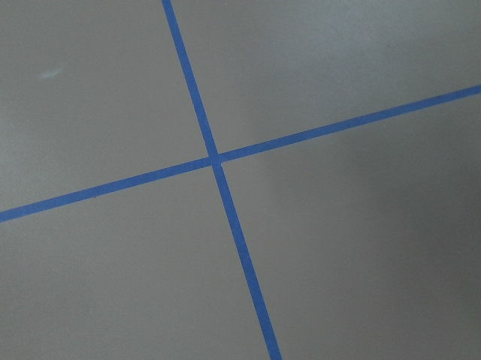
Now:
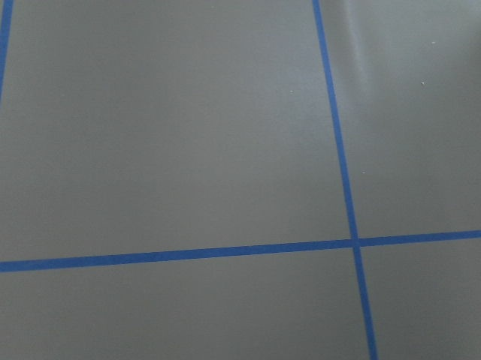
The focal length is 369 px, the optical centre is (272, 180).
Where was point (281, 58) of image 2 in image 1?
out of view
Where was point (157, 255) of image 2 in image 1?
[368, 120]
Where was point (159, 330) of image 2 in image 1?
[395, 182]
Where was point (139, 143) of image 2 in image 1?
[315, 29]
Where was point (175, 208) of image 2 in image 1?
[368, 77]
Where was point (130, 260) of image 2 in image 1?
[346, 129]
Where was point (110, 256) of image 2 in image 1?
[328, 129]
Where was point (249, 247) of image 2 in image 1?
[446, 97]
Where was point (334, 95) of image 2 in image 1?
out of view
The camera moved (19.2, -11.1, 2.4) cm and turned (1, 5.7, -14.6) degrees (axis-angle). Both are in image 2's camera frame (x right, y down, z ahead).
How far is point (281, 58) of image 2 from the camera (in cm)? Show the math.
In image 1: out of view, so can't triangulate
Depth ≈ 47.2 cm
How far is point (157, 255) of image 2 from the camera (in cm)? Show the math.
In image 1: (368, 120)
Lens distortion: small
Corrected for the turn = (368, 120) rotated by (-1, -5.7, 14.6) degrees = (341, 149)
Disparity in x = 341 - 157 = 184 px
Pixels from centre = 341 - 272 = 69 px
Depth = (focal length · move right - pixels from centre · move ahead) / disparity = (369 · 19.2 - 69 · 2.4) / 184 = (7084.8 - 165.6) / 184 = 6919.2 / 184 = 37.6 cm
